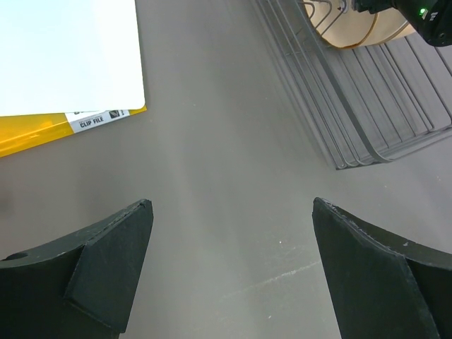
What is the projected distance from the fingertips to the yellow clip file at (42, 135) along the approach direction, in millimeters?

about 156 millimeters

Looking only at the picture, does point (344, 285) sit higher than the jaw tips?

no

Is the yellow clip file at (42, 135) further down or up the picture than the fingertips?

up

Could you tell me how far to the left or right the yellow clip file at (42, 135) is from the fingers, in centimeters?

22.4 centimeters to the left

